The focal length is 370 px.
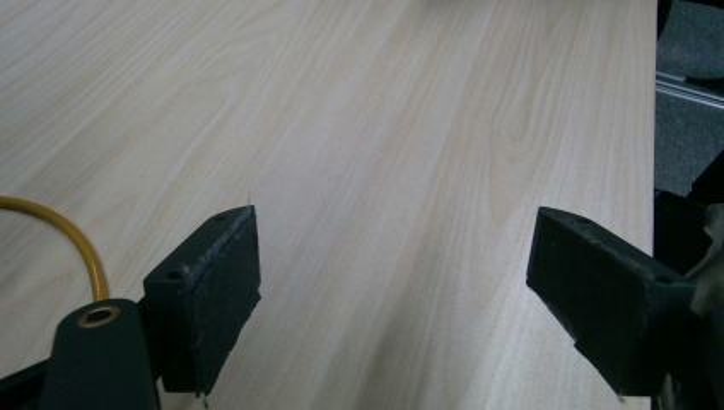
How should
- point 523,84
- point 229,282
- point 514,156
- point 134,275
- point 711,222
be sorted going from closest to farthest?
point 229,282, point 134,275, point 514,156, point 523,84, point 711,222

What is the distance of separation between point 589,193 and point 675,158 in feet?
3.80

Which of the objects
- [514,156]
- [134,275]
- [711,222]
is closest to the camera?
[134,275]

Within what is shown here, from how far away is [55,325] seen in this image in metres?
0.15

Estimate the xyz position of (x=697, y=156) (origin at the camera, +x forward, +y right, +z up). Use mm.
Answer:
(1043, 951, 139)

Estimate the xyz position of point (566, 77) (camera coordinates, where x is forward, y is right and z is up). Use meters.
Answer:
(0.224, 0.124, 0.078)

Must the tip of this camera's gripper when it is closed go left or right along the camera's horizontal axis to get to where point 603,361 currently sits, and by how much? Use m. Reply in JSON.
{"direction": "right", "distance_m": 0.036}

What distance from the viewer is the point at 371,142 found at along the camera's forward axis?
0.648ft

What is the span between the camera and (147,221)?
17.3 cm

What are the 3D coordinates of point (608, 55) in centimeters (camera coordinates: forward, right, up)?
(23.5, 15.8, 9.6)

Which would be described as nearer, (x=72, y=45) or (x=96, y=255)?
(x=96, y=255)

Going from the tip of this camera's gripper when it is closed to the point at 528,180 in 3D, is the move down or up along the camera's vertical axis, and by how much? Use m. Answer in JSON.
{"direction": "up", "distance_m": 0.020}

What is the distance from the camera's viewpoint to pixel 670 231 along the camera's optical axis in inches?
12.58

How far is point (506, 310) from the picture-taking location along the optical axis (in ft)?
0.51

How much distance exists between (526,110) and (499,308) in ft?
0.39

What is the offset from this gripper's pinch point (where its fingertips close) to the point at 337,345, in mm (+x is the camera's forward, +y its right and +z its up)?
(33, -19, -48)

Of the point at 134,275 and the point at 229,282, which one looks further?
the point at 134,275

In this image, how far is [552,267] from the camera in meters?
0.08

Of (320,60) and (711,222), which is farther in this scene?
(711,222)

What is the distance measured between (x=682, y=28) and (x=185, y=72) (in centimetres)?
178.1

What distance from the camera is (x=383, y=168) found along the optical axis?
0.621ft

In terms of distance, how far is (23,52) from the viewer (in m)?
0.23

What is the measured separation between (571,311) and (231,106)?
7.60 inches

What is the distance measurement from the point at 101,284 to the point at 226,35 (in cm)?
16.9

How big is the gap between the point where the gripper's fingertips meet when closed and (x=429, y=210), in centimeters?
6.8

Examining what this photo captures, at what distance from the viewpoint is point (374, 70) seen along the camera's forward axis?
0.23 meters

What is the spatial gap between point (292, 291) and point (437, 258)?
0.213ft
